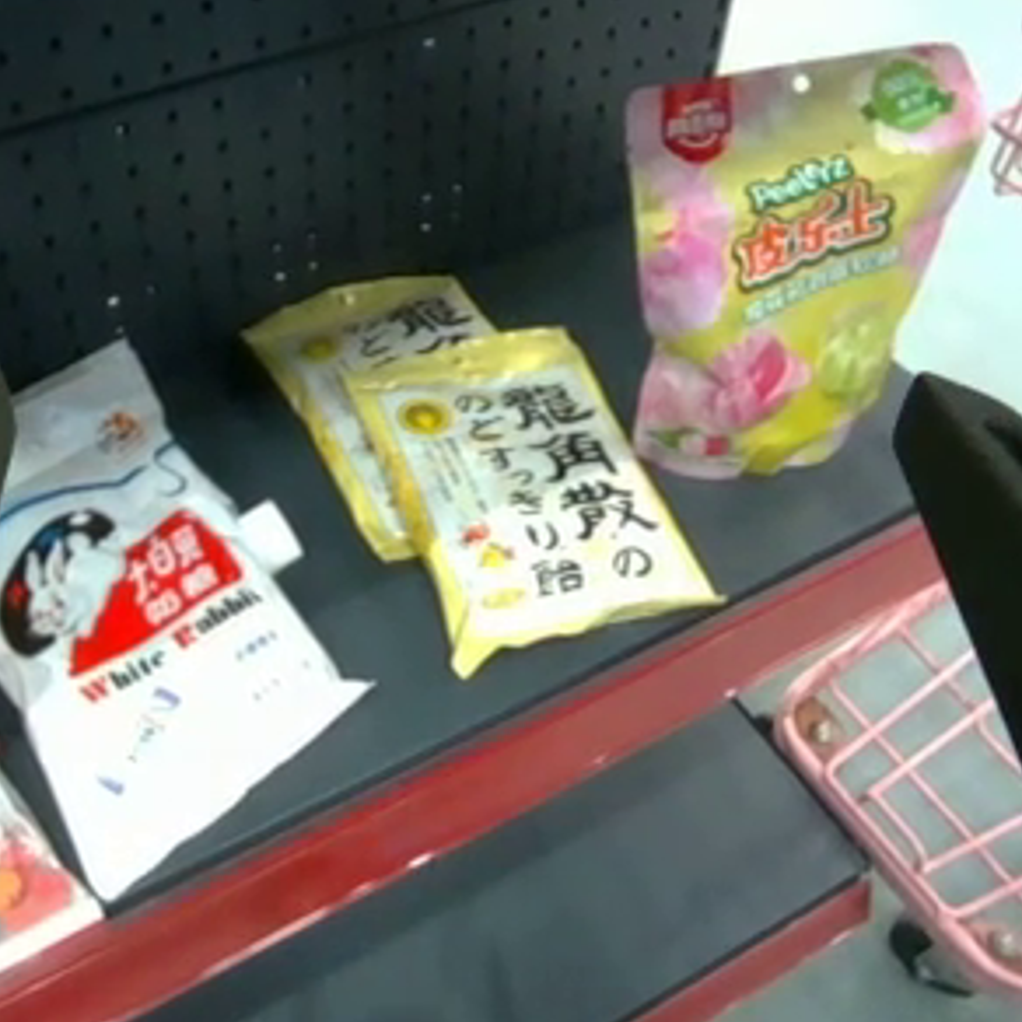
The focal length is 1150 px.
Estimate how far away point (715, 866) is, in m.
0.84
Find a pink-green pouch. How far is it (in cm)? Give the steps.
Position in the image: (796, 253)
Opposite edges: (804, 64), (815, 463)
Apparent size = √((815 - 804)² + (463 - 64)²) = 399 px
True size ≈ 19.8 cm
Depth = focal length · true size / apparent size = 1150 · 19.8 / 399 = 57.1 cm
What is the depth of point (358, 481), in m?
0.57
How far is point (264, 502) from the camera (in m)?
0.57
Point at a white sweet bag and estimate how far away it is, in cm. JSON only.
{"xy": [134, 635], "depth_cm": 47.9}
